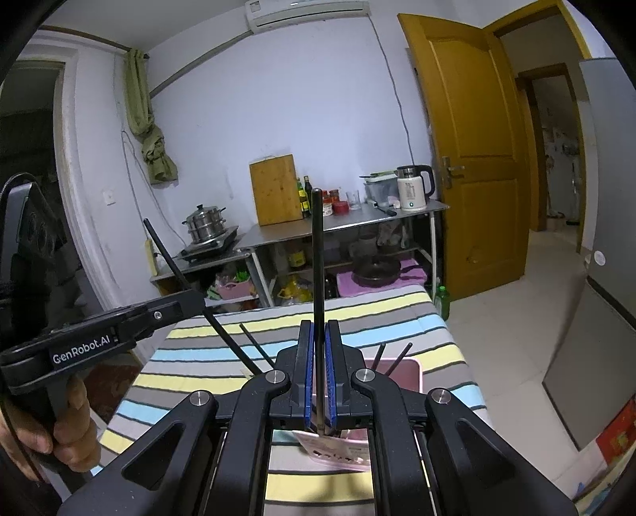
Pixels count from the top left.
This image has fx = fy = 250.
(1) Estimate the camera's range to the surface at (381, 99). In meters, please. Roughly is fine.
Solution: It's 1.34 meters away.
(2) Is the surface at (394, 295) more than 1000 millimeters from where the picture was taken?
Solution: no
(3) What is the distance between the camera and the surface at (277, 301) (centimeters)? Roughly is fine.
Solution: 155 centimeters or so.
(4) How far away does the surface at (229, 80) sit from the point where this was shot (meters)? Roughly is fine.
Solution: Depth: 1.28 meters.
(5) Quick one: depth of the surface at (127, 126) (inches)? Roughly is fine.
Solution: The depth is 43 inches.
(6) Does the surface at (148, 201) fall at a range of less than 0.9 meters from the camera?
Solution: no
